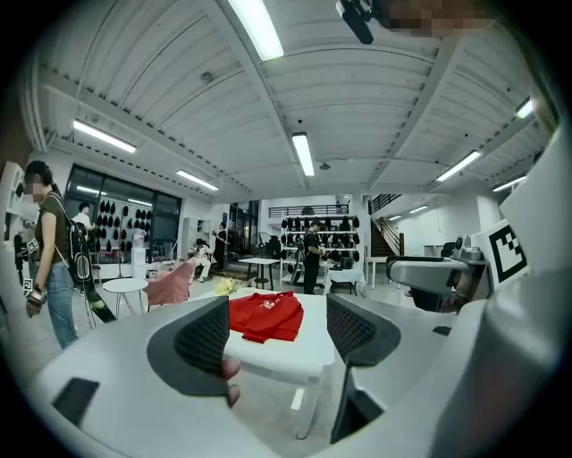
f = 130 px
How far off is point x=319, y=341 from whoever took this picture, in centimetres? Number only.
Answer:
41.3
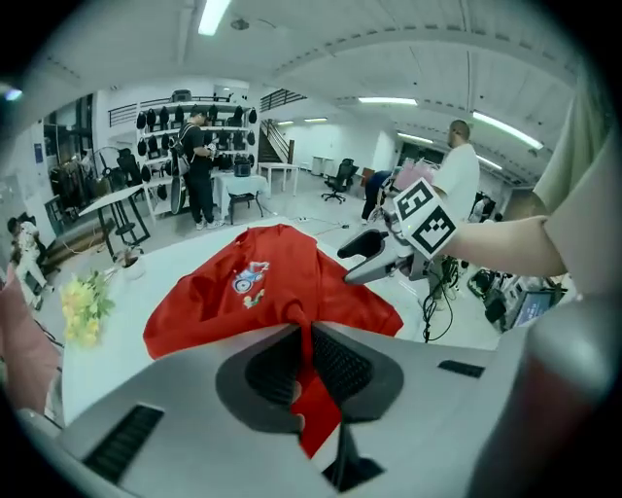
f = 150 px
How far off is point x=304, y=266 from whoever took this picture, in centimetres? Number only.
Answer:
34.5
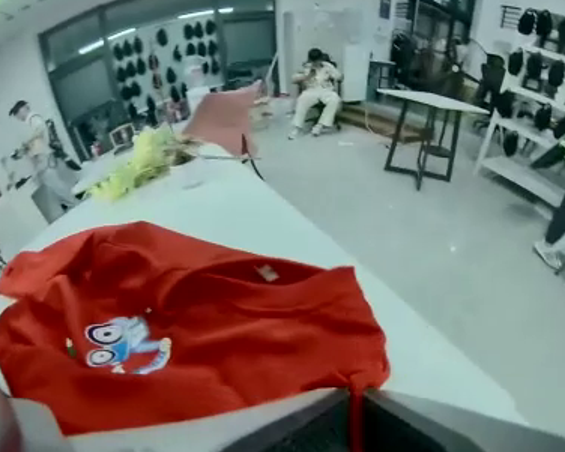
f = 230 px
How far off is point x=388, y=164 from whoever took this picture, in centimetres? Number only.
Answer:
208.0
